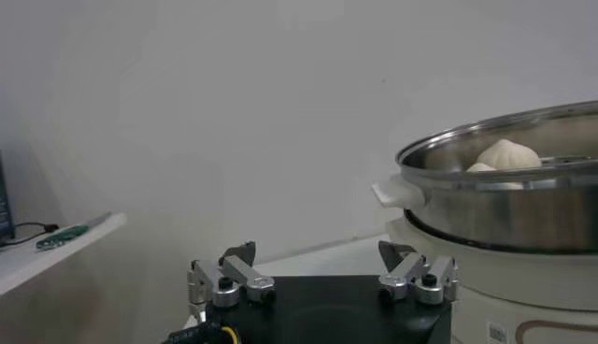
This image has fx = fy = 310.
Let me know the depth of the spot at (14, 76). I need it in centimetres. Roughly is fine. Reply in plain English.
That's 66 cm.

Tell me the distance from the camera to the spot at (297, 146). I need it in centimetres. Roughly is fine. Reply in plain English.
I'd say 67 cm.

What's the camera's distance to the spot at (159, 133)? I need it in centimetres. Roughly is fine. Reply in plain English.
68 cm, roughly.

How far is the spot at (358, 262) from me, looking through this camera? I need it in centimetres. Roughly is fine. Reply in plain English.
Roughly 61 cm from the viewpoint.

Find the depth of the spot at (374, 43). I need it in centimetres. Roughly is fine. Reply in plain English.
Somewhere near 62 cm.

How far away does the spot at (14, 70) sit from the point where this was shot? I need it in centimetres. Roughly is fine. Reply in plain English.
Around 66 cm.

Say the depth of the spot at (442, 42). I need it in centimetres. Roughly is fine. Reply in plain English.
Its depth is about 61 cm.

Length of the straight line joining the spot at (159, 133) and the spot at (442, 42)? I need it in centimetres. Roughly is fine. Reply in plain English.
That's roughly 63 cm.

